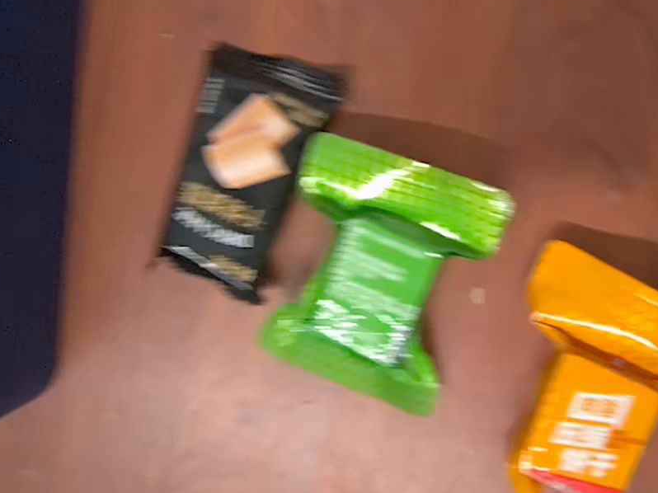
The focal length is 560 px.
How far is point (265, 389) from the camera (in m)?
0.22
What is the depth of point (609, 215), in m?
0.19
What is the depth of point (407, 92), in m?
0.20
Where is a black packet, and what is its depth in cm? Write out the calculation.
Pixel: (270, 98)
Endpoints: (196, 274), (283, 58)
Span in pixels = √((283 - 196)² + (274 - 58)²) = 233 px
Physical span ≈ 7.9 cm
Distance = focal length × physical span / span in pixels = 560 × 7.9 / 233 = 19.0 cm
